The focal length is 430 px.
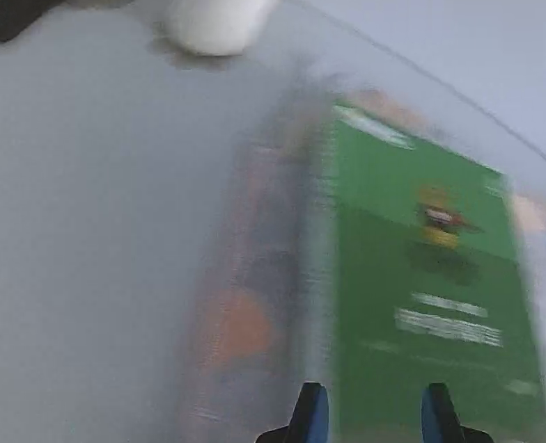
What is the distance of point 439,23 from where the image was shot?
374mm

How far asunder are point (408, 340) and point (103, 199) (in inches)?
7.34

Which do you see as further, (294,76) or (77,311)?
(294,76)

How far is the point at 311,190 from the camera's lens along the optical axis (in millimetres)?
281

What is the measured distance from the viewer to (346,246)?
227 mm

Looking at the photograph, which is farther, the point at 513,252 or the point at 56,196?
the point at 513,252

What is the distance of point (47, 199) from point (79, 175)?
0.02 m

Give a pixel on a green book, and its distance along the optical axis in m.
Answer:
(432, 275), 0.236 m

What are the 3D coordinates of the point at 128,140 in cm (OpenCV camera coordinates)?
(-9.3, -5.2, 25.9)

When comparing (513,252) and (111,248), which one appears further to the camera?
(513,252)

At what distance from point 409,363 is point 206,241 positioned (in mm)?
127

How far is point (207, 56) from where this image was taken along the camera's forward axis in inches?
12.45

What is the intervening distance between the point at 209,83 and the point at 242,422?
229mm

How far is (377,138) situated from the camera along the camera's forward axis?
0.28 m

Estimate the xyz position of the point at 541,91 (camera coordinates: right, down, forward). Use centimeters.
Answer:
(27.9, -15.5, 38.7)

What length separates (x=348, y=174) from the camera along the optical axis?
254 mm

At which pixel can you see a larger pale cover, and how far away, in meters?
(236, 309), 0.217 meters

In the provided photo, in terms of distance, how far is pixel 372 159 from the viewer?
0.881 ft

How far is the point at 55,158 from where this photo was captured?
0.24 meters
